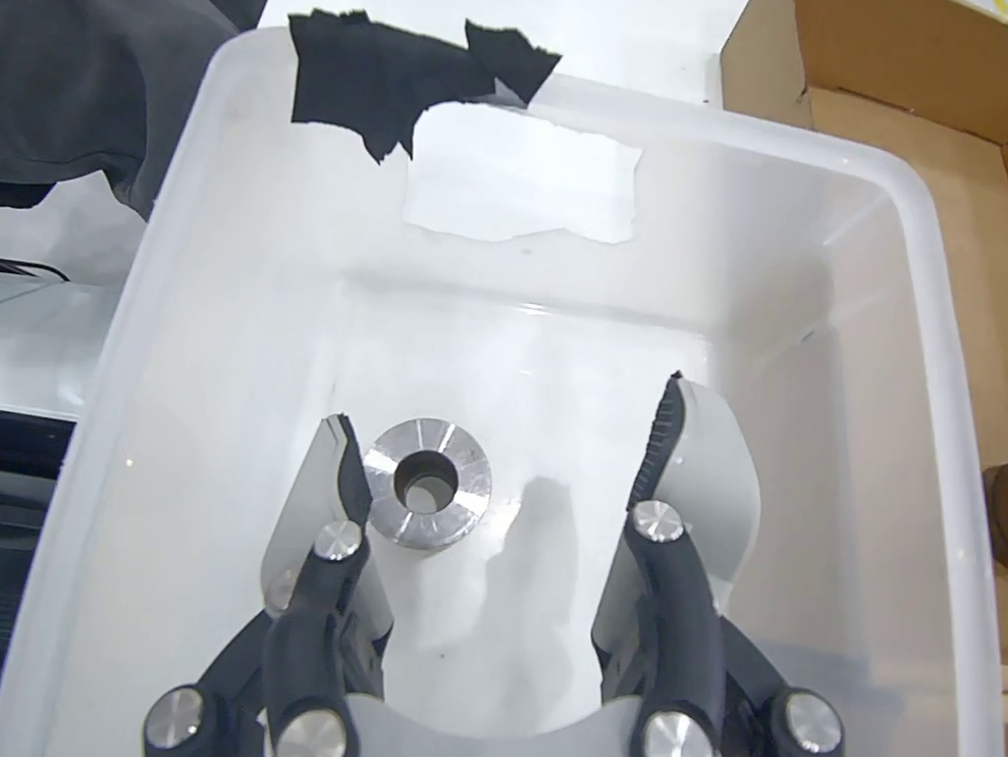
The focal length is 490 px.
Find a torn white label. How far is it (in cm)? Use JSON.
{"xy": [489, 173], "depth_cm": 15.0}
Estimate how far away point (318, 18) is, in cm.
11.5
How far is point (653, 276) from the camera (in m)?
0.19
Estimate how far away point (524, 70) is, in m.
0.12
